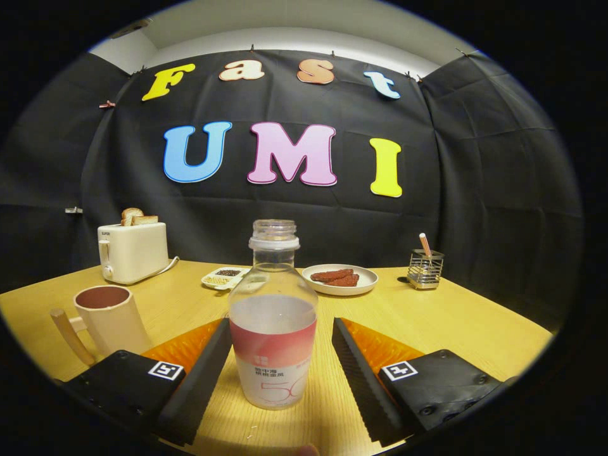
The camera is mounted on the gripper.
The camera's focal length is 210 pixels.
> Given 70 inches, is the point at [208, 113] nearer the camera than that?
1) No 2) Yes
2
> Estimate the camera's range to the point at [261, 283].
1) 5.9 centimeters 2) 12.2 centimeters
2
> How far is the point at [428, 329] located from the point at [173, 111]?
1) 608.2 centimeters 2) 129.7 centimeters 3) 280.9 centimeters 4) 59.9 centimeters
2
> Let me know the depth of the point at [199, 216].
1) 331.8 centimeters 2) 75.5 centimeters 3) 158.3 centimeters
2
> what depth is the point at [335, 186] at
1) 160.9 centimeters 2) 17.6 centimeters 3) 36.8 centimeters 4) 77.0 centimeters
4
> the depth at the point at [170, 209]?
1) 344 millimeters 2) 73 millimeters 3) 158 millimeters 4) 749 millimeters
4
